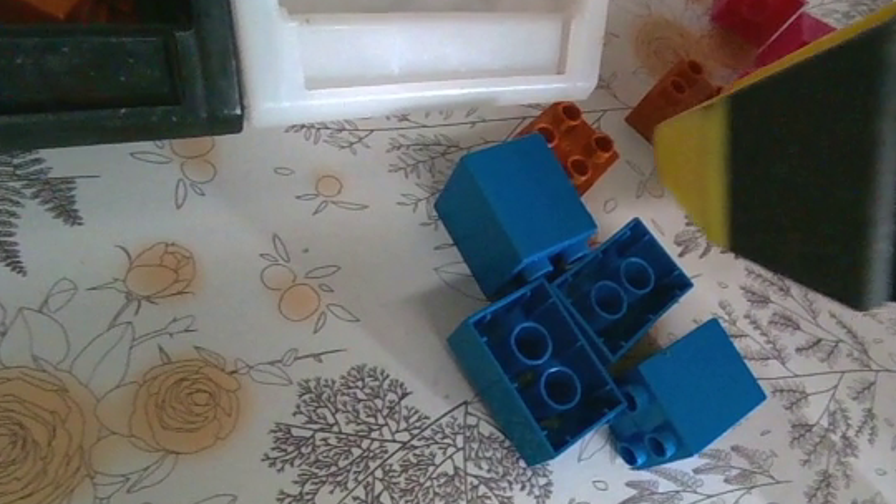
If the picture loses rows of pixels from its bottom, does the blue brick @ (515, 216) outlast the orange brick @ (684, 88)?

no

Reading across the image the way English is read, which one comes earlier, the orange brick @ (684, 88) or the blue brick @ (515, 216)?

the blue brick

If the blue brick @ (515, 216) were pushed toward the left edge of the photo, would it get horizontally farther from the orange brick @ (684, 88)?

yes

